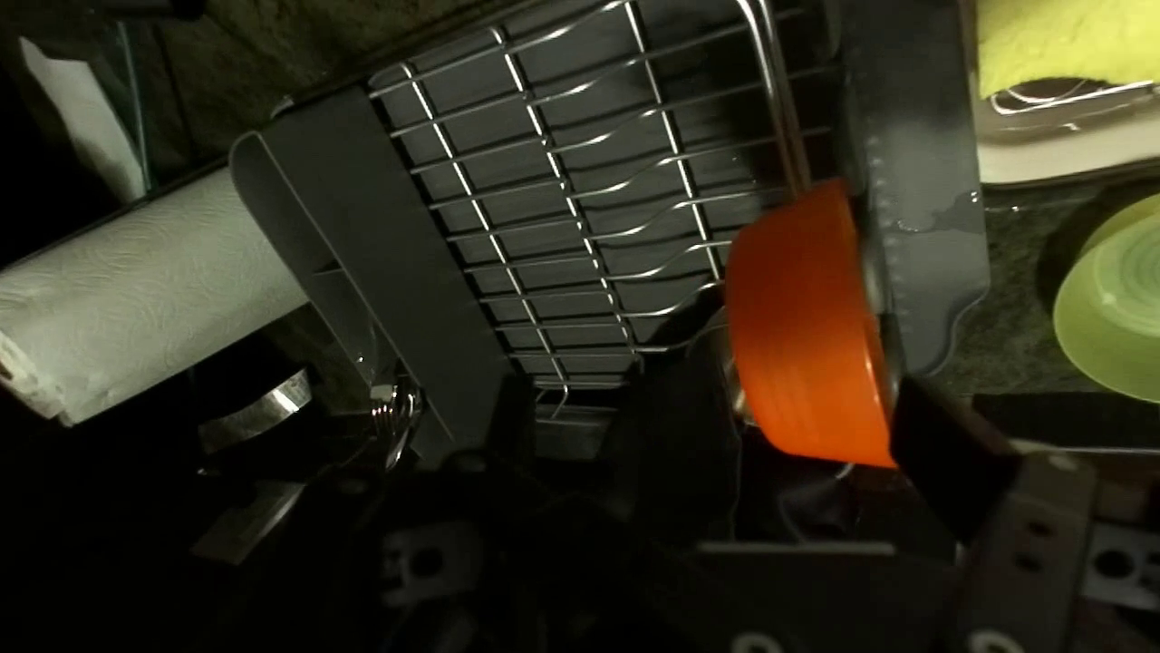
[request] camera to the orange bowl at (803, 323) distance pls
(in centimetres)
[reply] 23.2 cm
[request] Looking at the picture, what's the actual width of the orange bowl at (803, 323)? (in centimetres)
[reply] 5.1 cm
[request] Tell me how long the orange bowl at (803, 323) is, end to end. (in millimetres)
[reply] 99 mm
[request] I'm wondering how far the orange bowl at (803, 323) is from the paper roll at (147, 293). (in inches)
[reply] 21.0 in
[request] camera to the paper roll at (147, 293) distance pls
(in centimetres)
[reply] 54.3 cm
